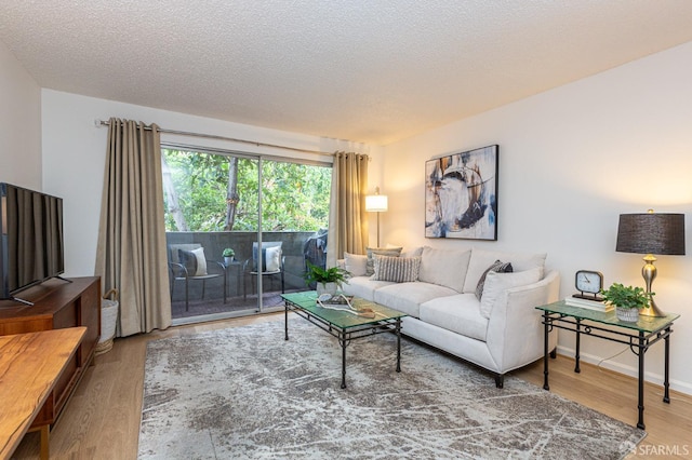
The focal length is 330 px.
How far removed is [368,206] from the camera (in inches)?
180

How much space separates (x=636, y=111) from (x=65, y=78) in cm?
463

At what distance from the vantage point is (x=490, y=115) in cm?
354

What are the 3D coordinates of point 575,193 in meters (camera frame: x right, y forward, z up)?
(1.98, 2.83, 0.31)

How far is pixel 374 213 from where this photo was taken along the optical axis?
5191mm

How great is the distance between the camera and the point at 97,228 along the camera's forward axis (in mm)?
3340

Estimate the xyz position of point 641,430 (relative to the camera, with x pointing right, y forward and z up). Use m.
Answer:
(1.63, 1.82, -1.11)

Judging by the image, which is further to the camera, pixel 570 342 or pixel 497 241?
pixel 497 241

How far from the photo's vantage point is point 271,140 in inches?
168

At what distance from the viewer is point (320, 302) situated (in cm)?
289

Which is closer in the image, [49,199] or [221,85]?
[49,199]

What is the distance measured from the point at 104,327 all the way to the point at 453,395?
2.96m

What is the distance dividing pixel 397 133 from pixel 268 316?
293 cm

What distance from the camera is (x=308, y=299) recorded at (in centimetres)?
310

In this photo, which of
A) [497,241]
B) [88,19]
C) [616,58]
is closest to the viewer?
[88,19]

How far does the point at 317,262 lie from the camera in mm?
4711

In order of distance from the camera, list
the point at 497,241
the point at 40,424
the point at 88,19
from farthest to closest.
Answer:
the point at 497,241
the point at 88,19
the point at 40,424

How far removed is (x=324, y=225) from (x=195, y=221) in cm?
172

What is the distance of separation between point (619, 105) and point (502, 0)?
1495mm

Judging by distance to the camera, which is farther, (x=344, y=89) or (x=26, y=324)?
(x=344, y=89)

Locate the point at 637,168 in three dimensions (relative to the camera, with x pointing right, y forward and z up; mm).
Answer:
(2195, 2482, 460)

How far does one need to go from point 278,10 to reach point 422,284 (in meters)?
2.80

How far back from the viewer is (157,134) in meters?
3.50
